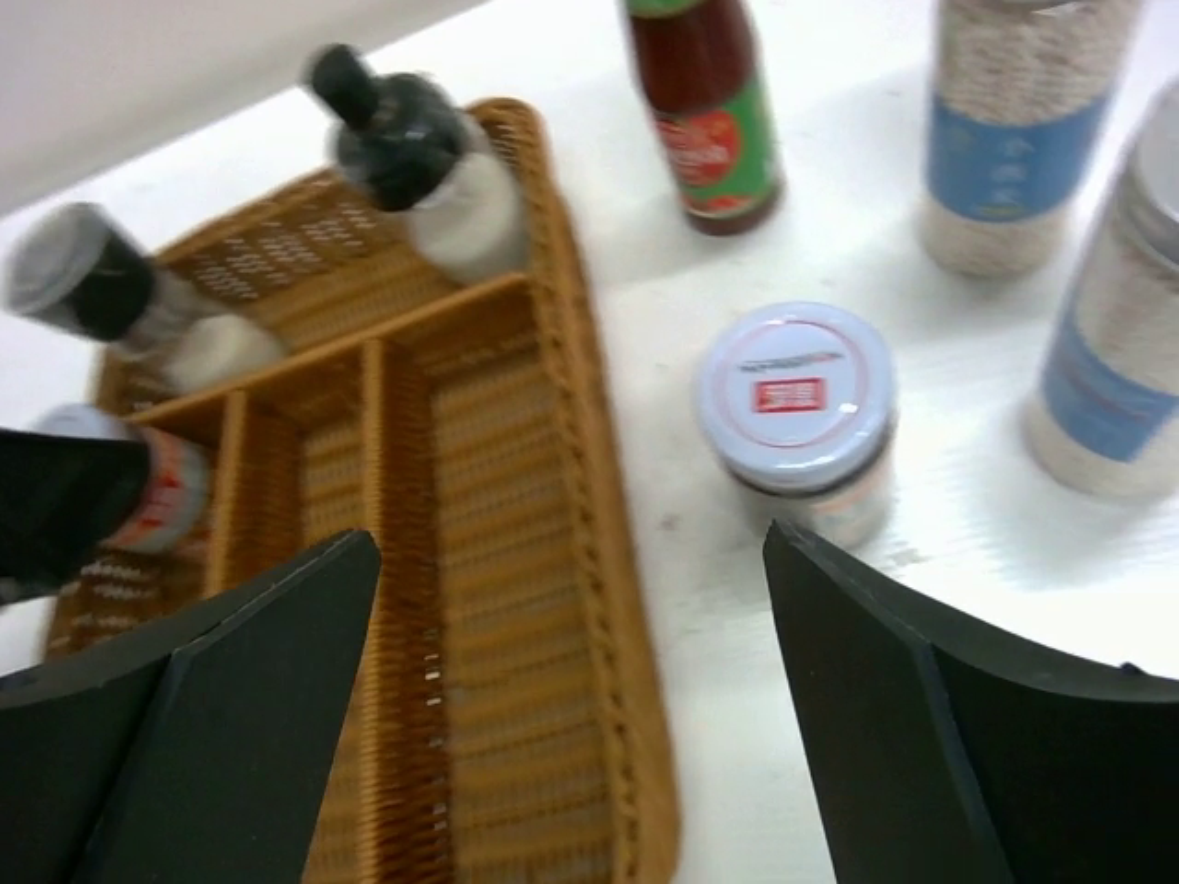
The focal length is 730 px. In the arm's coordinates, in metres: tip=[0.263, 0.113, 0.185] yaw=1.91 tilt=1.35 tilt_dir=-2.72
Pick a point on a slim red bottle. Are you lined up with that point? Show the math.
Slim red bottle: at (706, 111)
Spot straight below the gripper: (738, 670)
Offset right in the picture ≈ 0.027 m, after correcting for the viewing angle (in raw pixels, the point is left of the landing spot)
Offset up in the picture ≈ 0.211 m
Picture right, in the arm's axes = (cos(yaw), sin(yaw)) = (cos(1.91), sin(1.91)) = (-0.333, 0.943)
Picture up, in the arm's axes = (-sin(yaw), cos(yaw)) = (-0.943, -0.333)
Move = offset right × picture right + offset up × picture up = 0.027 × (-0.333, 0.943) + 0.211 × (-0.943, -0.333) = (-0.208, -0.045) m
Goal = tip + move = (0.263, 0.113) + (-0.208, -0.045) = (0.055, 0.068) m
Distance to move = √((-0.208)² + (-0.045)²) = 0.213 m
Lined up (within 0.02 m)? 0.213 ≥ 0.02, so no
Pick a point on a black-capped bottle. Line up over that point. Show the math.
Black-capped bottle: at (415, 157)
Spot straight below the gripper: (738, 670)
Offset right in the picture ≈ -0.092 m
Offset up in the picture ≈ 0.199 m
Picture right, in the arm's axes = (cos(yaw), sin(yaw)) = (cos(1.91), sin(1.91)) = (-0.333, 0.943)
Picture up, in the arm's axes = (-sin(yaw), cos(yaw)) = (-0.943, -0.333)
Move = offset right × picture right + offset up × picture up = -0.092 × (-0.333, 0.943) + 0.199 × (-0.943, -0.333) = (-0.157, -0.153) m
Goal = tip + move = (0.263, 0.113) + (-0.157, -0.153) = (0.106, -0.040) m
Distance to move = √((-0.157)² + (-0.153)²) = 0.219 m
Lined up before the move (within 0.02 m)? 0.219 ≥ 0.02, so no
